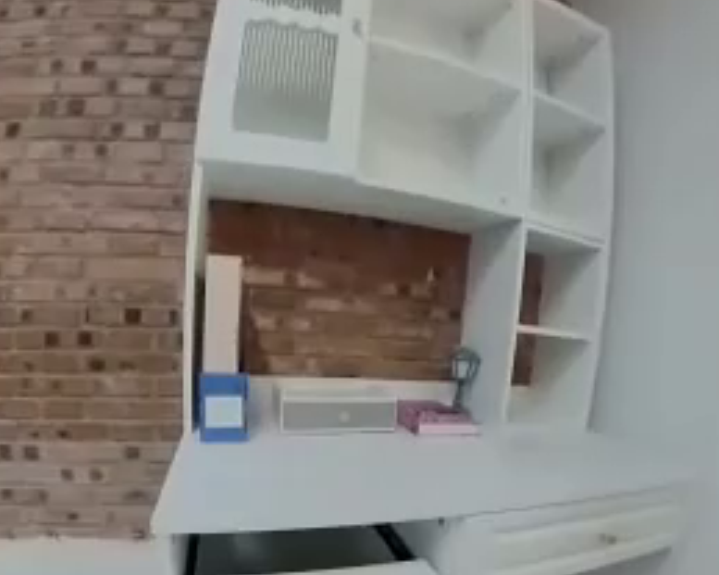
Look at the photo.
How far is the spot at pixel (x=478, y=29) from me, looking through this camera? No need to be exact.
About 119cm
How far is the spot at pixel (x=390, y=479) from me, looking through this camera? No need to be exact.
About 57cm
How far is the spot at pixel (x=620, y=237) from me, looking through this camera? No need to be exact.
About 112cm
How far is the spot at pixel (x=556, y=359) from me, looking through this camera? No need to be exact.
About 114cm
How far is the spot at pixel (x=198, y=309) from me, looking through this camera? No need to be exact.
About 80cm
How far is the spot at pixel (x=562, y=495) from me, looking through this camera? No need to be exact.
About 54cm
